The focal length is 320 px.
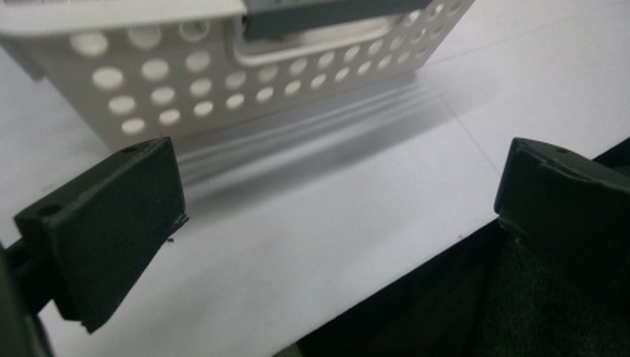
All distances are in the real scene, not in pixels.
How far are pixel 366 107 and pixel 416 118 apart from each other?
0.108 ft

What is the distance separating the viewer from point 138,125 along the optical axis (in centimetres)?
13.6

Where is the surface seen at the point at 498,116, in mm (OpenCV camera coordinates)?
(124, -42, 216)

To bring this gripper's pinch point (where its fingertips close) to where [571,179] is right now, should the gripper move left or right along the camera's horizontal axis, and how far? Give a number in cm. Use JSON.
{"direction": "right", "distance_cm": 4.9}

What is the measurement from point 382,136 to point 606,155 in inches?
6.63

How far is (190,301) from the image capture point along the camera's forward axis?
0.133m

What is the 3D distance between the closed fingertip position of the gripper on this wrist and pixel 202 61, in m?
0.060

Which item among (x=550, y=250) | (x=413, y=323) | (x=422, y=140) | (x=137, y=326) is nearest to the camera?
(x=550, y=250)

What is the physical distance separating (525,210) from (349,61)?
0.112 m

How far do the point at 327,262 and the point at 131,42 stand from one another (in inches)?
4.52

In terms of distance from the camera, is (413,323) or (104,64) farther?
(413,323)

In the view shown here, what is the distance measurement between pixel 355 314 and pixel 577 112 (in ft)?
0.738

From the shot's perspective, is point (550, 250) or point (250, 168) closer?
point (550, 250)

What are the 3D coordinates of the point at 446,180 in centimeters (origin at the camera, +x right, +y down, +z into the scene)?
(7.5, 0.1, 18.5)

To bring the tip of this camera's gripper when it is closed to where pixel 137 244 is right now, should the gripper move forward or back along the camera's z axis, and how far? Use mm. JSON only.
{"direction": "back", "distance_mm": 36}

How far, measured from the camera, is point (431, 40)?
185mm

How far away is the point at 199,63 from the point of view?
117mm

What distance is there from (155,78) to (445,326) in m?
0.166

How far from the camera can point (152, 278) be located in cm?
13.3

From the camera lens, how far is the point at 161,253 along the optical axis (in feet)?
0.454

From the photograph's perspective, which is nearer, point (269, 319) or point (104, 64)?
point (104, 64)

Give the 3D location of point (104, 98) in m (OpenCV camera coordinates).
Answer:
(-0.074, -0.028, 0.113)

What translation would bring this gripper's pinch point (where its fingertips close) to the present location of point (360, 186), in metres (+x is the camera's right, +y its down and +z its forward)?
(0.019, 0.009, 0.064)

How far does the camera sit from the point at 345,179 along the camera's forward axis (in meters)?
0.172

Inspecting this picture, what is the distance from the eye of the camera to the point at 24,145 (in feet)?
0.477

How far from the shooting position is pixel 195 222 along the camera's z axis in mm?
147

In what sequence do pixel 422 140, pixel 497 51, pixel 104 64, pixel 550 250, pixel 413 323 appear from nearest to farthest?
pixel 550 250, pixel 104 64, pixel 413 323, pixel 422 140, pixel 497 51
